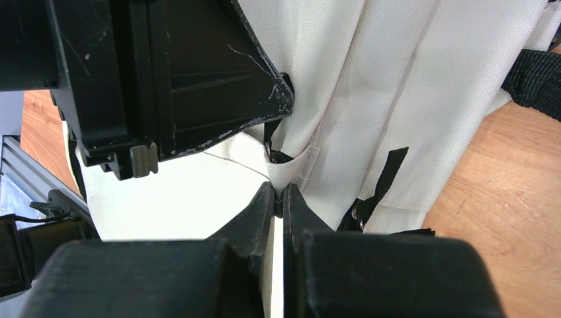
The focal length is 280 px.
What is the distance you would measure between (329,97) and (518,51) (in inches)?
3.42

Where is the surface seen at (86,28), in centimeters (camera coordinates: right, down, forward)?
(-4.3, -2.9, 6.4)

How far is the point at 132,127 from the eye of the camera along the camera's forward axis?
89 mm

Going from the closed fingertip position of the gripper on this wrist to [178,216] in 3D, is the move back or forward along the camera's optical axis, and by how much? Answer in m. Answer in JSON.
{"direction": "forward", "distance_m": 0.091}

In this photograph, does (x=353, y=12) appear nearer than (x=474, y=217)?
Yes

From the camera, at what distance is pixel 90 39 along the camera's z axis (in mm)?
65

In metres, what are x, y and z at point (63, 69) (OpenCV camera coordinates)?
(-0.053, -0.022, 0.069)

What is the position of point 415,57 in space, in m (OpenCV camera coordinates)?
(0.070, -0.050, 0.143)

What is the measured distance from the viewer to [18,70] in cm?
7.0

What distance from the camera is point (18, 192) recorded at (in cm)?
49.7

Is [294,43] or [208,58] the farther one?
[294,43]

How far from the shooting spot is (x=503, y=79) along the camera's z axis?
5.27 inches

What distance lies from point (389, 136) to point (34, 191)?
561mm

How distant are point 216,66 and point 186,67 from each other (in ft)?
0.042

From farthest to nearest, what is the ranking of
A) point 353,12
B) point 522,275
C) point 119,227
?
point 119,227 > point 522,275 > point 353,12

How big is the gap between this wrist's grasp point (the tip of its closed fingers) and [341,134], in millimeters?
52

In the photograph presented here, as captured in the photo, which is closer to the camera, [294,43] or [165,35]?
[165,35]

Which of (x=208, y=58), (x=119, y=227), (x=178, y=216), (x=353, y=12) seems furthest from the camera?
(x=119, y=227)

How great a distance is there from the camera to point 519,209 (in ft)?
0.505

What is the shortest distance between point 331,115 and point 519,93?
3.80 inches

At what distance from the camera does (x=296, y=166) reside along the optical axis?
0.148 m

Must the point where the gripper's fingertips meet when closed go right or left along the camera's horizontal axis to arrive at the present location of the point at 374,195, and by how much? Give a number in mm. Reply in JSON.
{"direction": "right", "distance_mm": 59}

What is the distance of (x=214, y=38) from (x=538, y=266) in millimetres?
198

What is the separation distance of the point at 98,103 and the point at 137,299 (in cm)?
6.0

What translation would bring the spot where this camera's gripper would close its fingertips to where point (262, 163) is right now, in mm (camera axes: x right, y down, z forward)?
(-3, -15, 13)

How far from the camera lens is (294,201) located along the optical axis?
0.378 ft

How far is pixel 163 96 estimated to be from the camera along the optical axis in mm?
87
